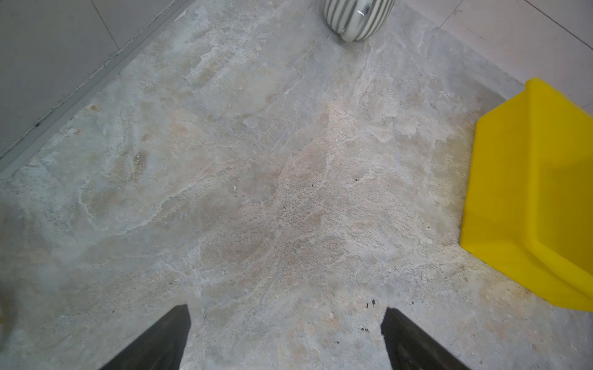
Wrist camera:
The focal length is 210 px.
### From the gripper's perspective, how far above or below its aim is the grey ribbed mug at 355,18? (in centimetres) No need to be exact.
up: 15

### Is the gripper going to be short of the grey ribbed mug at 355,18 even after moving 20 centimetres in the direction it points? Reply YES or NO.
YES

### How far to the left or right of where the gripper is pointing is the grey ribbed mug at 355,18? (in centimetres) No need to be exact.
right: 9

